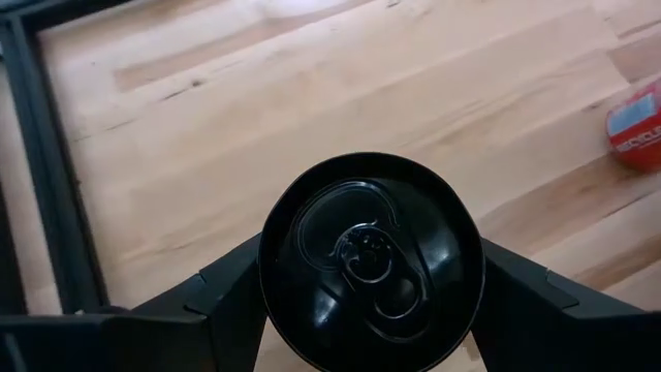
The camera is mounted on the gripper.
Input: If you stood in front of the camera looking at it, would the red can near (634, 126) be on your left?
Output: yes
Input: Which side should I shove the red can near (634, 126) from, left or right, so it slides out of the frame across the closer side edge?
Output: left
